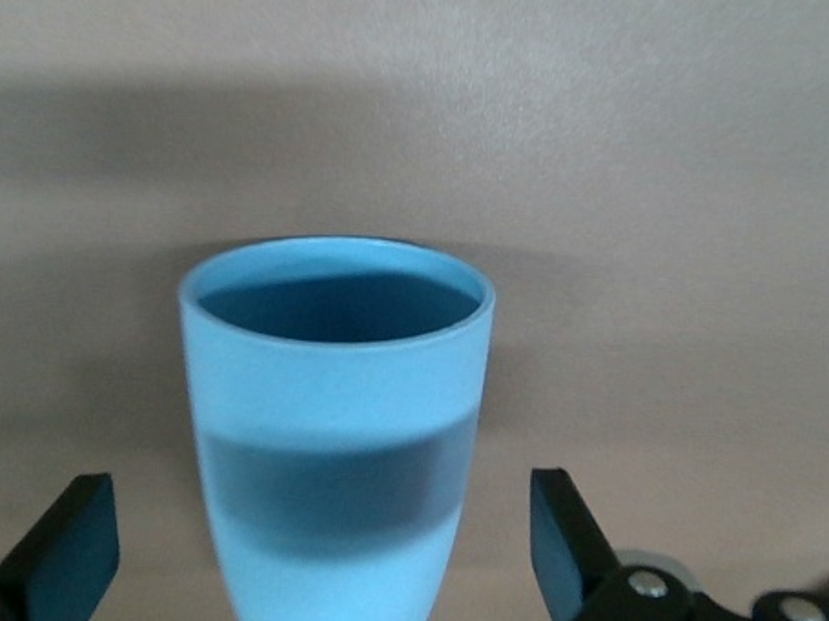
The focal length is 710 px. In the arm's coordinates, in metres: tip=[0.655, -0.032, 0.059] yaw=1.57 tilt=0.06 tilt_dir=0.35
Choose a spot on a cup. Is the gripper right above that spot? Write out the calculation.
Cup: pixel (336, 388)
Spot straight below the gripper: (324, 483)
Offset right in the image: about 0.003 m
Offset up in the image: about 0.026 m
Image right, in the arm's axes = (cos(yaw), sin(yaw)) = (cos(1.57), sin(1.57)) = (0.001, 1.000)
Image up, in the arm's axes = (-sin(yaw), cos(yaw)) = (-1.000, 0.001)
Move = offset right * image right + offset up * image up = 0.003 * (0.001, 1.000) + 0.026 * (-1.000, 0.001) = (-0.026, 0.003) m
Goal = tip + move = (0.655, -0.032) + (-0.026, 0.003) = (0.629, -0.029) m
Length of the move = sqrt((-0.026)^2 + 0.003^2) = 0.026 m
Lined up (within 0.02 m)? 0.026 >= 0.02, so no
